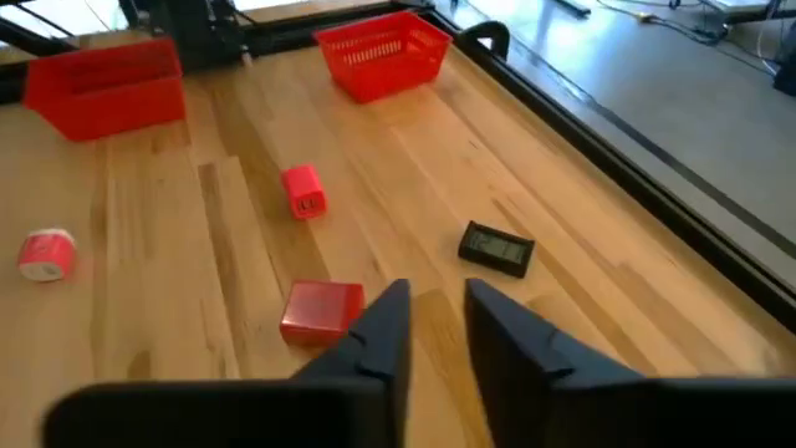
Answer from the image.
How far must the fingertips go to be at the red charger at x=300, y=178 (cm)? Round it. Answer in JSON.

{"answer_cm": 31}

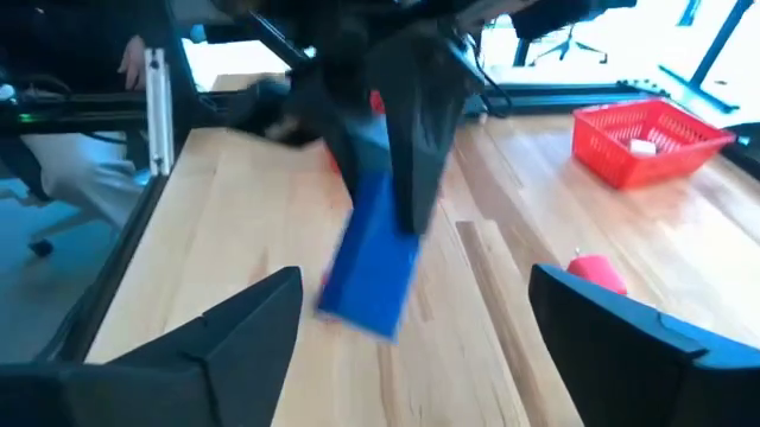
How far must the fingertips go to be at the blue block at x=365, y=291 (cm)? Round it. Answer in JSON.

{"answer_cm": 4}

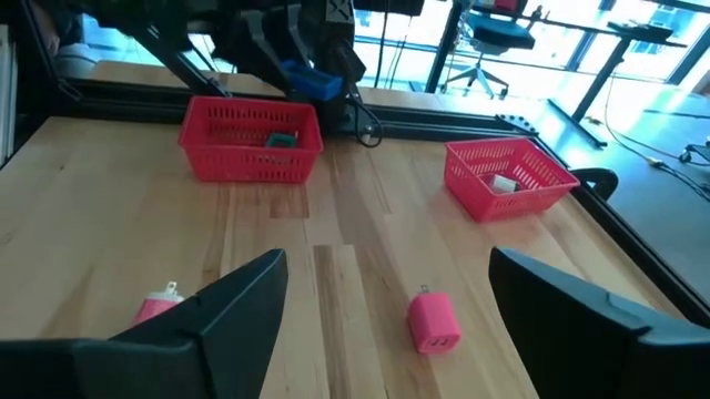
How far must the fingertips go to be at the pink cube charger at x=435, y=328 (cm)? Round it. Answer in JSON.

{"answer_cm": 21}

